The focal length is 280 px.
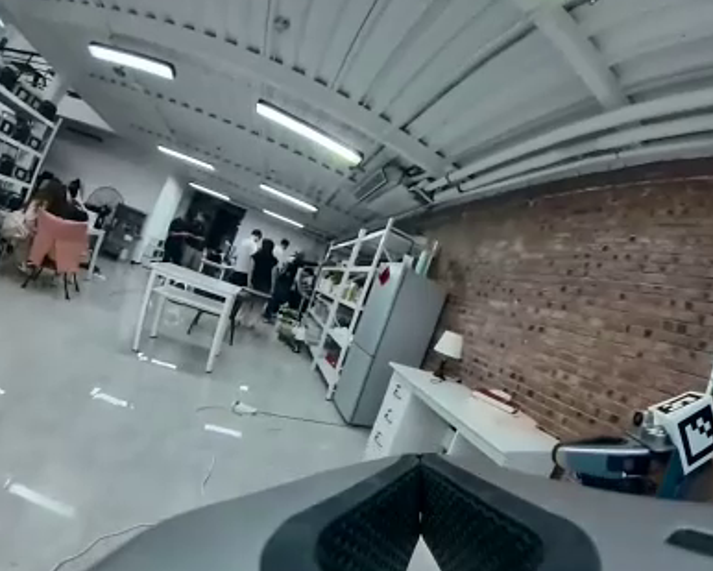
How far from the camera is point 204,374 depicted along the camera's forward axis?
95.13 inches

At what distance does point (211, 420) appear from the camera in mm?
1743

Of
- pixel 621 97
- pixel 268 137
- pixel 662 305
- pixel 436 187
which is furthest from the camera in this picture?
pixel 268 137

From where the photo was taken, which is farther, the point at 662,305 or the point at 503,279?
the point at 503,279

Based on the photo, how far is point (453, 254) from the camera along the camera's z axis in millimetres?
2778

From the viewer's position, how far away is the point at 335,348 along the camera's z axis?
11.689 feet

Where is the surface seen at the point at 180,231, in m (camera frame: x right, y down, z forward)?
(-3.726, -1.178, 5.703)

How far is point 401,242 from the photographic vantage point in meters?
2.861

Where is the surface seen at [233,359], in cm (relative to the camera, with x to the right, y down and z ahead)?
(-140.7, 79.6, 307.1)

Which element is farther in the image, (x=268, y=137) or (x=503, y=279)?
(x=268, y=137)

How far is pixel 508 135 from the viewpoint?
2149 millimetres

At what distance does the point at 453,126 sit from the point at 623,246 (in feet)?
6.185

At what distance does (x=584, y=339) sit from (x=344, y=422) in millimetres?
2074

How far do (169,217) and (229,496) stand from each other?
238.21 inches

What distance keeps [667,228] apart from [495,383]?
146.8cm

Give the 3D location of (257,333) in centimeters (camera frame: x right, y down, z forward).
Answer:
(-168.2, 77.8, 470.2)

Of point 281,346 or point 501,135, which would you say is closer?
point 501,135

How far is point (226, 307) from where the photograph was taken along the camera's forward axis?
2.473m

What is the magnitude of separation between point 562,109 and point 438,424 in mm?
2478

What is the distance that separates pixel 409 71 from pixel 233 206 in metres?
5.044

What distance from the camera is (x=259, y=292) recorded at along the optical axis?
462.4 cm

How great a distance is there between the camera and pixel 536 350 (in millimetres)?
1493

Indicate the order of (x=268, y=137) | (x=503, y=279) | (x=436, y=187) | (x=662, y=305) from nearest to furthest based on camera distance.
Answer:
(x=662, y=305), (x=503, y=279), (x=436, y=187), (x=268, y=137)
